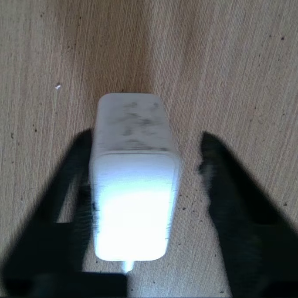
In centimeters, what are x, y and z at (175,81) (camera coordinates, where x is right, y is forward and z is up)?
(1.4, 16.1, 3.8)

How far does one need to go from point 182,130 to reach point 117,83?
0.05 meters

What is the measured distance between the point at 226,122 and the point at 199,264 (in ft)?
0.30

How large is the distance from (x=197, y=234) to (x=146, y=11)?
135 mm

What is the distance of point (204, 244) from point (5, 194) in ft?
0.42

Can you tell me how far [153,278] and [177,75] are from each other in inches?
5.05

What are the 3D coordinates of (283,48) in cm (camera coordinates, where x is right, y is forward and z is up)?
(7.3, 16.1, 5.5)

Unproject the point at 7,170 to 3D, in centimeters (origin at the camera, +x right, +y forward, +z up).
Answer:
(-8.6, 16.4, -1.3)

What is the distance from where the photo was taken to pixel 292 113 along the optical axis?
0.554ft

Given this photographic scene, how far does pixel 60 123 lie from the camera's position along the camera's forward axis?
161 millimetres

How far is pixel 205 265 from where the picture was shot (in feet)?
0.61

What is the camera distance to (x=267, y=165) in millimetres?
174

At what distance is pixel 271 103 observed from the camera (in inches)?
6.56

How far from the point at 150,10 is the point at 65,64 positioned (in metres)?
0.05

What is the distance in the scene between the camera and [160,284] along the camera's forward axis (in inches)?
7.37

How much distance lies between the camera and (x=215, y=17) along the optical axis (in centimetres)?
15.5

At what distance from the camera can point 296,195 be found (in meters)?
0.18

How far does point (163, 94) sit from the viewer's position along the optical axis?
161 millimetres
